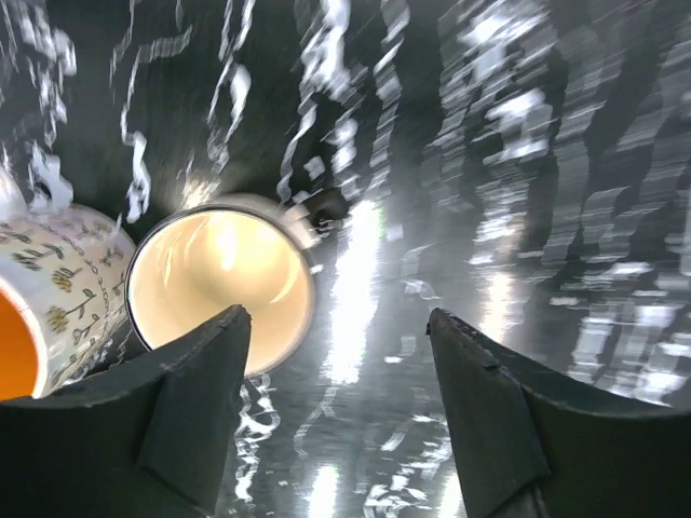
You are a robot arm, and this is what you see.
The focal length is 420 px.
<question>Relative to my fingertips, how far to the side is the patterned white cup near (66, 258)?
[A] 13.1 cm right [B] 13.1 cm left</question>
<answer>B</answer>
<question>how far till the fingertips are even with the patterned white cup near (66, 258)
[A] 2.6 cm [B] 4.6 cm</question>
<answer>B</answer>
